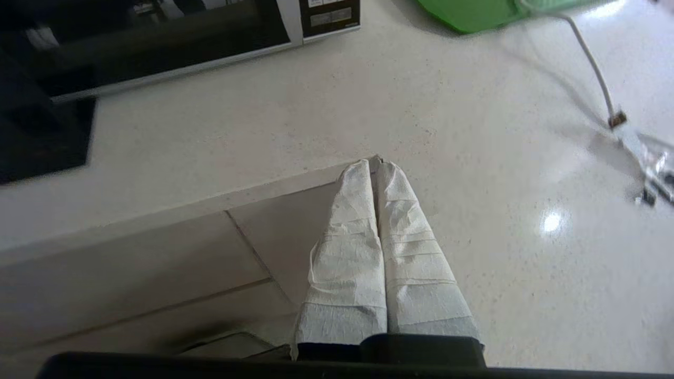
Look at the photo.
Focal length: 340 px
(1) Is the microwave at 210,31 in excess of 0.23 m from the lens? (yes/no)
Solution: yes
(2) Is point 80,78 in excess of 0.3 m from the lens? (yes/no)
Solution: yes
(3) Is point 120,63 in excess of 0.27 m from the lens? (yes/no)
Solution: yes
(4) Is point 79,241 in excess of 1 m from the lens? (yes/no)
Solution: no
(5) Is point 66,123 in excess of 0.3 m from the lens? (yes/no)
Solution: yes
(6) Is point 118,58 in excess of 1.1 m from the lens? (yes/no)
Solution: no
